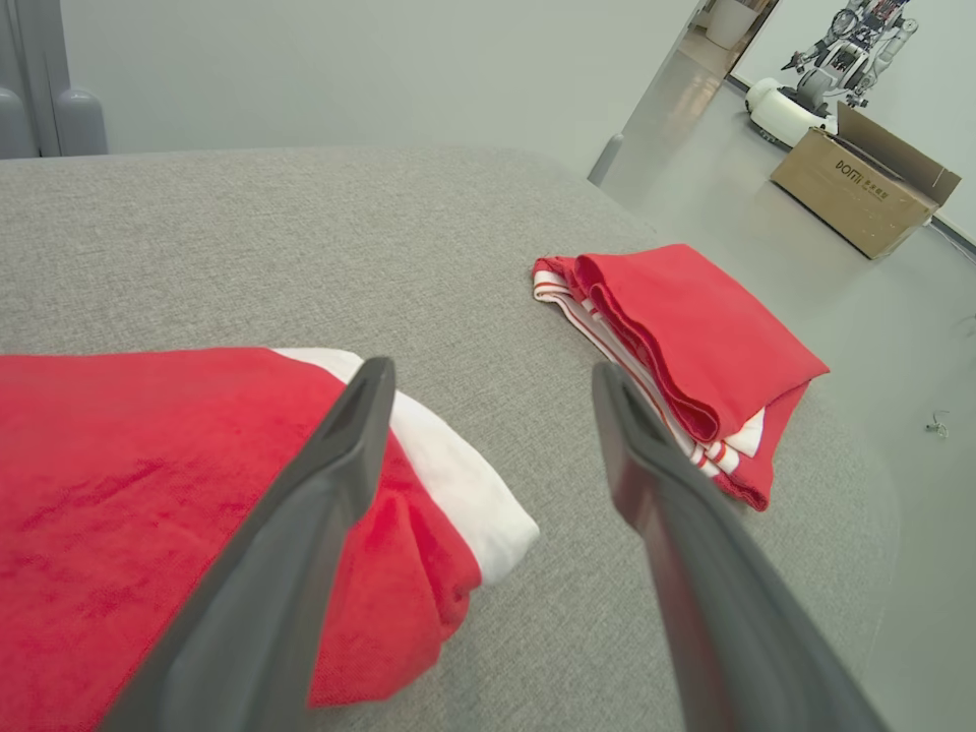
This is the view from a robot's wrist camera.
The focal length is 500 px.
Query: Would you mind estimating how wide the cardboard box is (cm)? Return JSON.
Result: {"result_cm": 56.6}
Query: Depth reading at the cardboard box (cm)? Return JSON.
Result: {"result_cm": 193.5}
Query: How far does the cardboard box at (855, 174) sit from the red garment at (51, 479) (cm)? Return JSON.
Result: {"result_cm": 254.5}
